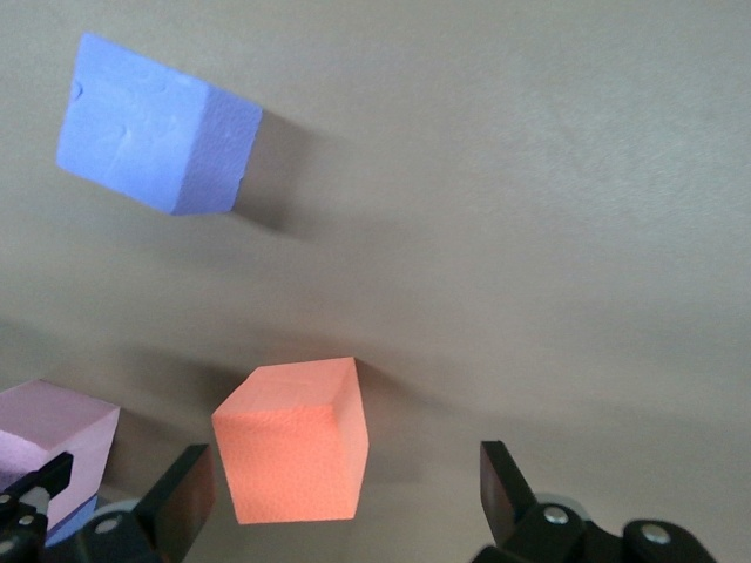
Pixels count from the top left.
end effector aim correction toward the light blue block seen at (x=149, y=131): left 8 cm and up 12 cm
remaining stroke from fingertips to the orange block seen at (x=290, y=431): 4 cm
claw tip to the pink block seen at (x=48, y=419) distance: 20 cm
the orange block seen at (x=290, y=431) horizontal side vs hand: left
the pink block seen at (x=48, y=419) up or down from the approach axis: down
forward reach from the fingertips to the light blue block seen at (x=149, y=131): 4 cm
